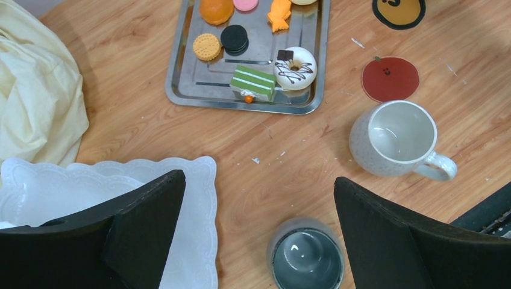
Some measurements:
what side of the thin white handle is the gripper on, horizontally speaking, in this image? left
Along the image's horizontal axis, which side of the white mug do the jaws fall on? left
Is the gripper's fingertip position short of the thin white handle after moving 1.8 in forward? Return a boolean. true
